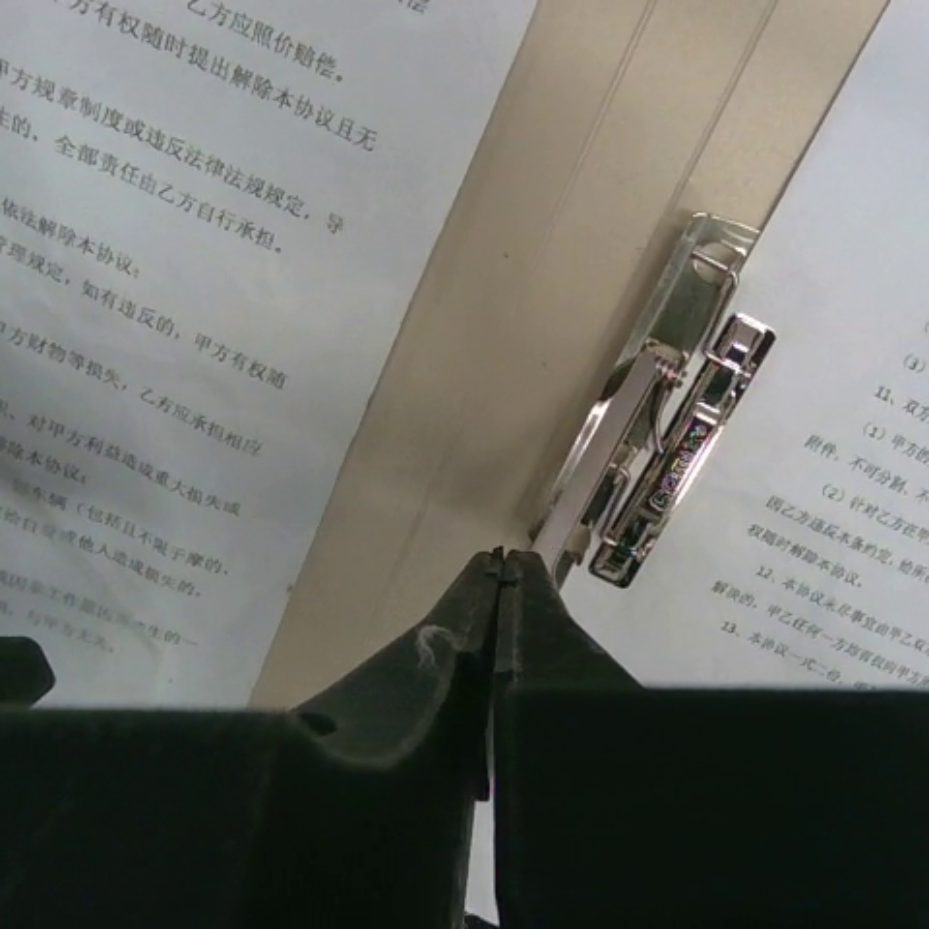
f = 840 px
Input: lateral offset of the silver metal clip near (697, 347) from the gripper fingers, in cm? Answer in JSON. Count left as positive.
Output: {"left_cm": -4.1}
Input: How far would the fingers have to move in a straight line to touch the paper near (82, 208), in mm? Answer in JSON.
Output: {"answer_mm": 114}
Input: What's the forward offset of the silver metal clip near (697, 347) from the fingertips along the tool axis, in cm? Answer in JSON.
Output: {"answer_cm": 5.1}
